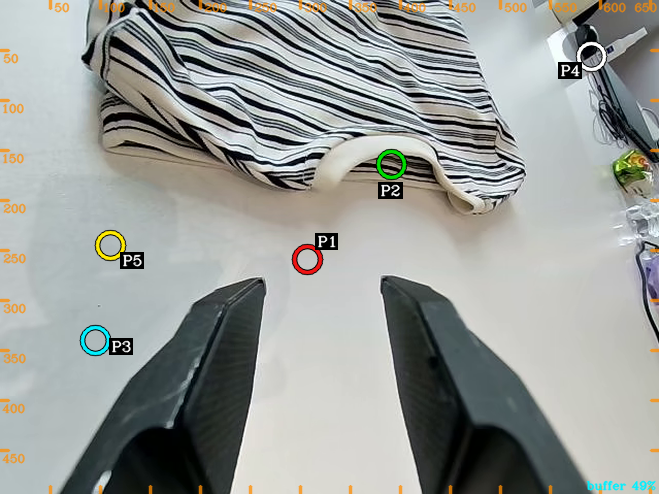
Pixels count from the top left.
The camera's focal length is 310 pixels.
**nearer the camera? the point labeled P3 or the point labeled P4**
point labeled P3

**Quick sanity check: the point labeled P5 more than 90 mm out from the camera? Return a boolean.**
true

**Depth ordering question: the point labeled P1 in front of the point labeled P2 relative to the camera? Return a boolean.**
true

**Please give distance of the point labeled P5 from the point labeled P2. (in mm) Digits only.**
179

